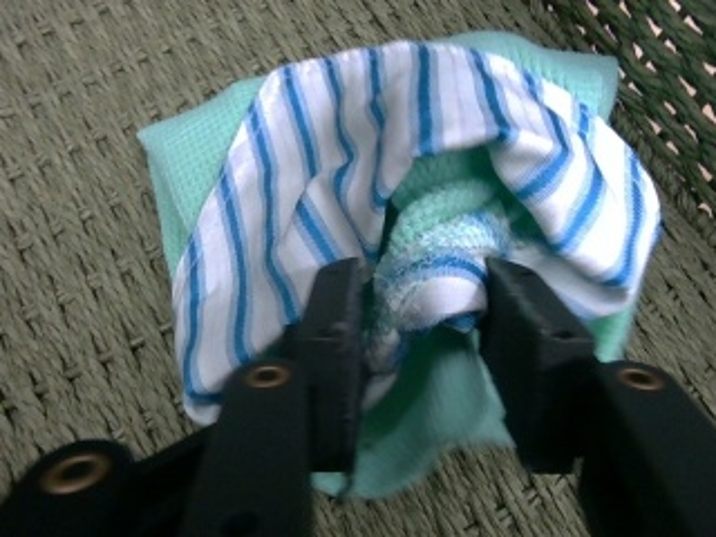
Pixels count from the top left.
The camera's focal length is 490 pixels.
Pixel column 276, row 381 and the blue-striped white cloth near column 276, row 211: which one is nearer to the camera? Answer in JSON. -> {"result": "pixel column 276, row 381"}
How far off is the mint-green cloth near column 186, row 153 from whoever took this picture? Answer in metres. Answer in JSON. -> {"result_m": 0.153}
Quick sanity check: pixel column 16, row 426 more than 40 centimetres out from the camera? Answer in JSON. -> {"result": false}
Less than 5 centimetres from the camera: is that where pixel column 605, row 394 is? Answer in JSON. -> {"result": false}
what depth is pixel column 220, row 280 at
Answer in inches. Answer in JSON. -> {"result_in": 4.7}
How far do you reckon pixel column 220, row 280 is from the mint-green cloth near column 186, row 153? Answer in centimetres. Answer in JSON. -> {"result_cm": 5.5}
